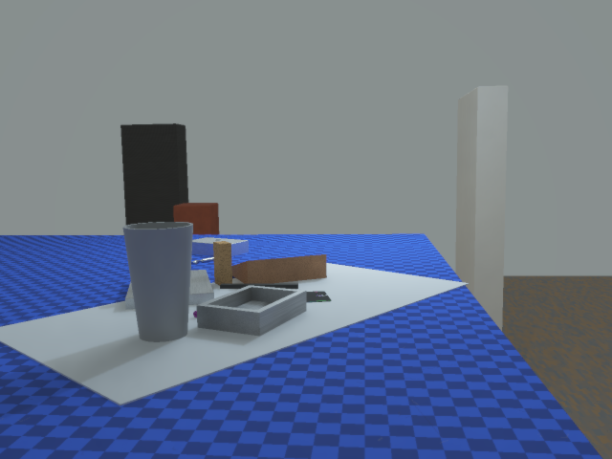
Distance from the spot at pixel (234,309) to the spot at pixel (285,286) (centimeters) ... 19.7 cm
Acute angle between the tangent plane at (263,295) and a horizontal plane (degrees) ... 89°
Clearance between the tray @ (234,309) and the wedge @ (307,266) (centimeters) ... 10.4 cm
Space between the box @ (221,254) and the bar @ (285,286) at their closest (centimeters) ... 0.7 cm
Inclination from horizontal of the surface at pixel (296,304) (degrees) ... 90°
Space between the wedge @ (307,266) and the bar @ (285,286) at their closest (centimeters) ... 1.0 cm
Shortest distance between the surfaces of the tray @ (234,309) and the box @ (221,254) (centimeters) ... 11.4 cm
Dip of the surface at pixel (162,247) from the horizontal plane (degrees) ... 85°
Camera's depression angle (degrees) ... 7°
